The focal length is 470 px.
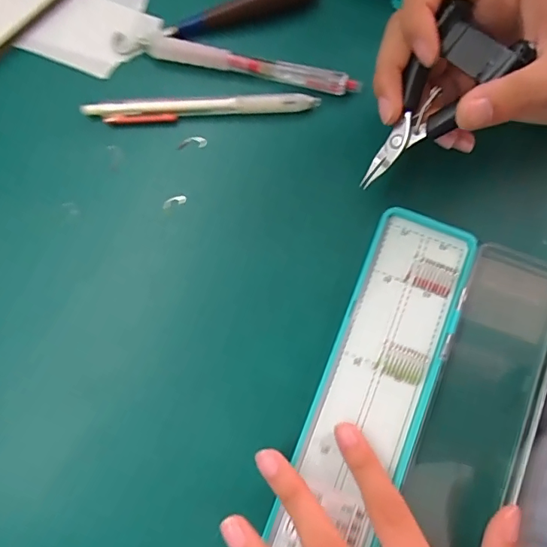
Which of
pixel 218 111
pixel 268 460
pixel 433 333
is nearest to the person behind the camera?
pixel 268 460

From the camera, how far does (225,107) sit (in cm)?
29.5

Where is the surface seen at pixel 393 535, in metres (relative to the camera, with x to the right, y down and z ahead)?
(0.056, 0.122, 0.219)

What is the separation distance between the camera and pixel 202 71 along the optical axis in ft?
1.010

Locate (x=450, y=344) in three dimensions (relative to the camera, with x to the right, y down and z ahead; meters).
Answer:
(0.095, 0.038, 0.255)

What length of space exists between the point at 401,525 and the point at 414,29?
0.237 metres

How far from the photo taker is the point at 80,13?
314 millimetres

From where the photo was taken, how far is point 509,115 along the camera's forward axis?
0.221 metres

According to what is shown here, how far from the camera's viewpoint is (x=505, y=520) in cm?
21.4

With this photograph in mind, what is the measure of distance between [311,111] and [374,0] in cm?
8.8

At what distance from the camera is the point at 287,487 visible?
0.736 ft

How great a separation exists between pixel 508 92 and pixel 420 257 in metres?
0.095

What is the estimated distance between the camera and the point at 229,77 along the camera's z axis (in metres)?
0.308

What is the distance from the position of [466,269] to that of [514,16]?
12.9 cm

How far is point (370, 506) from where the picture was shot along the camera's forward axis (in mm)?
227

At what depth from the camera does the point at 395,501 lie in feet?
0.749

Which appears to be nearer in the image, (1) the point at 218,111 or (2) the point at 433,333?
(2) the point at 433,333

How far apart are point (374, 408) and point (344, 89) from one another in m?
0.193

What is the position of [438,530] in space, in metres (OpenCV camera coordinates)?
(0.092, 0.144, 0.264)

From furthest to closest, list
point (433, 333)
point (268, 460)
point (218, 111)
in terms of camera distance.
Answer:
point (218, 111) → point (433, 333) → point (268, 460)

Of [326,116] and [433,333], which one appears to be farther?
[326,116]

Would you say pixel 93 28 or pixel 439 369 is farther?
pixel 93 28
